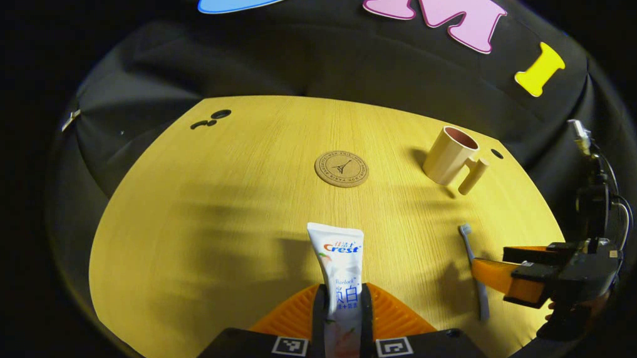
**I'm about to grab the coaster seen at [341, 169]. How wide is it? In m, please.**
0.093 m

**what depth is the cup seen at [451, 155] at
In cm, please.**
30.1 cm

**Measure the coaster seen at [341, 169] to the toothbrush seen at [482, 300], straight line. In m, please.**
0.334 m

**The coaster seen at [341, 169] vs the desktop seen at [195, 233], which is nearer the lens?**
the desktop

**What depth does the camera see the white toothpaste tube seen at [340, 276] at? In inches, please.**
4.8 in

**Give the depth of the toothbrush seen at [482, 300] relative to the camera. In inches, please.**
8.3 in

